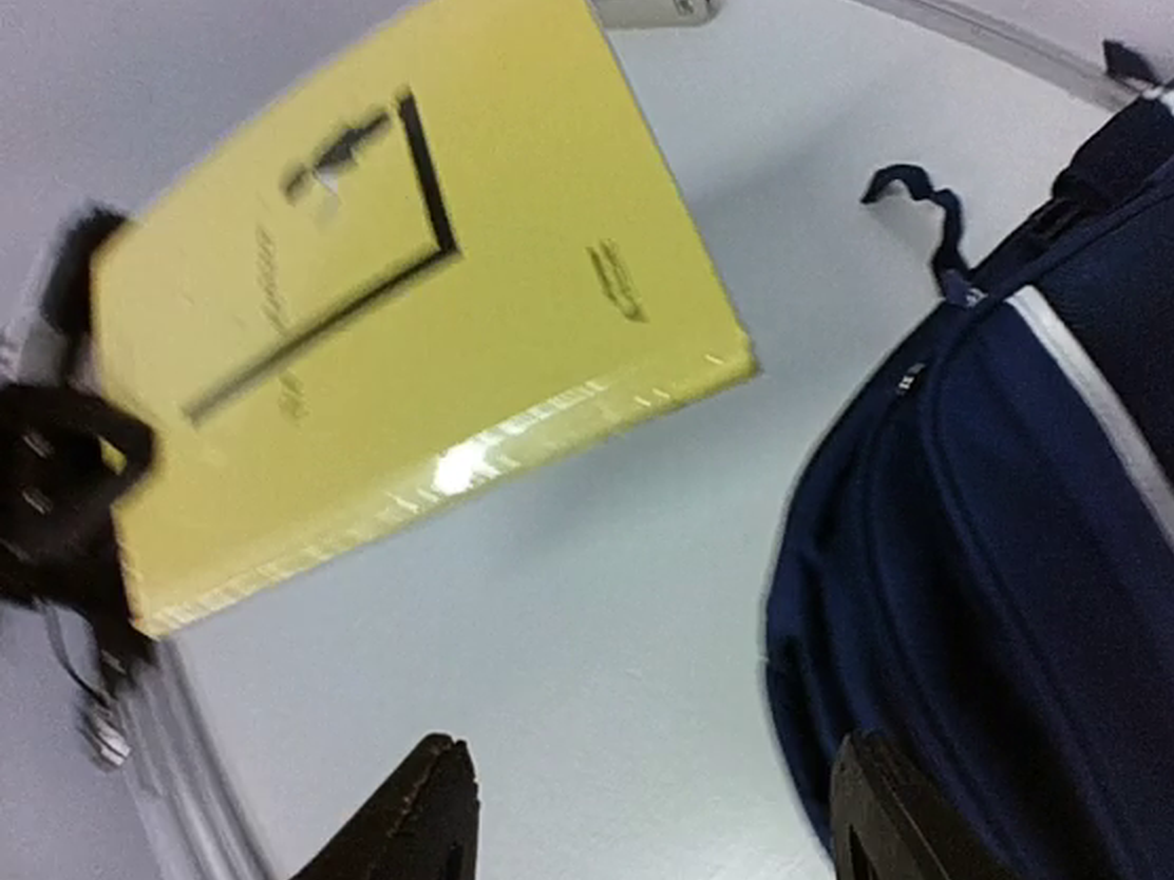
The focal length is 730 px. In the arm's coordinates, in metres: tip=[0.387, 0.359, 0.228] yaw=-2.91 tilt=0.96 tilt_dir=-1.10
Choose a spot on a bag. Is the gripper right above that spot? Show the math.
Bag: at (1141, 526)
Spot straight below the gripper: (815, 742)
Error right in the picture ≈ 0.099 m
Error up in the picture ≈ 0.044 m
Picture right, in the arm's axes = (cos(yaw), sin(yaw)) = (cos(-2.91), sin(-2.91)) = (-0.973, -0.230)
Picture up, in the arm's axes = (-sin(yaw), cos(yaw)) = (0.230, -0.973)
Move = error right × picture right + error up × picture up = 0.099 × (-0.973, -0.230) + 0.044 × (0.230, -0.973) = (-0.086, -0.066) m
Target = tip + move = (0.387, 0.359) + (-0.086, -0.066) = (0.301, 0.293) m
Distance to move = √((-0.086)² + (-0.066)²) = 0.108 m
Lined up (within 0.02 m)? 0.108 ≥ 0.02, so no
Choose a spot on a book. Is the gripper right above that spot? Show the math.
Book: at (402, 336)
Spot straight below the gripper: (815, 742)
Error right in the picture ≈ -0.079 m
Error up in the picture ≈ 0.098 m
Picture right, in the arm's axes = (cos(yaw), sin(yaw)) = (cos(-2.91), sin(-2.91)) = (-0.973, -0.230)
Picture up, in the arm's axes = (-sin(yaw), cos(yaw)) = (0.230, -0.973)
Move = error right × picture right + error up × picture up = -0.079 × (-0.973, -0.230) + 0.098 × (0.230, -0.973) = (0.099, -0.077) m
Target = tip + move = (0.387, 0.359) + (0.099, -0.077) = (0.486, 0.282) m
Distance to move = √(0.099² + (-0.077)²) = 0.125 m
Lined up (within 0.02 m)? 0.125 ≥ 0.02, so no
